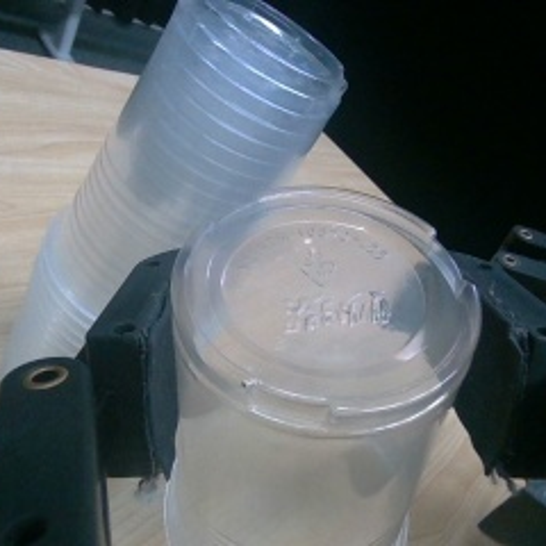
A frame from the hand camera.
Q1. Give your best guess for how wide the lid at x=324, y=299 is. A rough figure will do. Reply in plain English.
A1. 5 cm

